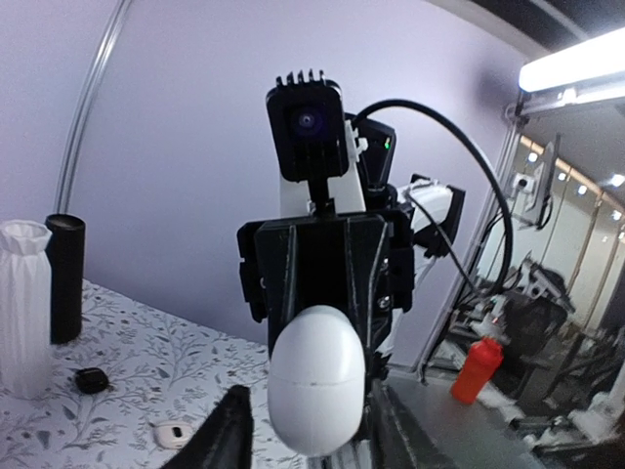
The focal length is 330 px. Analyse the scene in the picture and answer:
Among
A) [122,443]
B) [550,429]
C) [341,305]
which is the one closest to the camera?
[341,305]

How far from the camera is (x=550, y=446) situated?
0.526 metres

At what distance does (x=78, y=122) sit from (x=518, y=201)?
110.7 centimetres

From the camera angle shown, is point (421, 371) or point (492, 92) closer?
point (492, 92)

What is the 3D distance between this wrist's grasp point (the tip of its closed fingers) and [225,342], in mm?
646

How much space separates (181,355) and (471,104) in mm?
849

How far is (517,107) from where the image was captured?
666 millimetres

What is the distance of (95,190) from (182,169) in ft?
0.802

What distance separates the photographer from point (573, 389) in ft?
7.528

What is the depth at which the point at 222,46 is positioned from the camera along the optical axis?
0.661 m

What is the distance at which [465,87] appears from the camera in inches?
27.41

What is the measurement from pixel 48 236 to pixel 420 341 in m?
0.828

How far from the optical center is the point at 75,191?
27.51 inches

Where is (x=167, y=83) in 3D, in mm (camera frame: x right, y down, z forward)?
(-327, -337, 669)

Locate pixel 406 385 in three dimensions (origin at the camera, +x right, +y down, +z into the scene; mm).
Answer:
(239, 383, 739)

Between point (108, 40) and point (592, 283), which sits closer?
point (108, 40)

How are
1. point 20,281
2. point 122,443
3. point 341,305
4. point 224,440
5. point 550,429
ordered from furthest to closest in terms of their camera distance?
1. point 550,429
2. point 122,443
3. point 20,281
4. point 341,305
5. point 224,440

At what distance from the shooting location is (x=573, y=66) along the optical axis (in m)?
0.419

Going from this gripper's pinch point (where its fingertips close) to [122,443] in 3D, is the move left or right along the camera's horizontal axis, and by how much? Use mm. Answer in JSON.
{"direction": "left", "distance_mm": 247}

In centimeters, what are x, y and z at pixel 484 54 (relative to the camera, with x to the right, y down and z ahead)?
(44.3, -44.4, 68.2)

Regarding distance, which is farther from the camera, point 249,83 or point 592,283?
point 592,283

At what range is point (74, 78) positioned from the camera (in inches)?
23.12

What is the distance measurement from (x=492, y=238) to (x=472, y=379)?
357 mm

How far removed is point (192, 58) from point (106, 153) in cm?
30.6

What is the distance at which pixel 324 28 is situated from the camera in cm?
66.3

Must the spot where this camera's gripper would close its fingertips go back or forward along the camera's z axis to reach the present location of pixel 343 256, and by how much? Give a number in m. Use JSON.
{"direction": "forward", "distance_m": 0.082}

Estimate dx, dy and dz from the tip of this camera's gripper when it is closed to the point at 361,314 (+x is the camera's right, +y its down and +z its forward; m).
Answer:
(0.019, -0.020, 0.027)
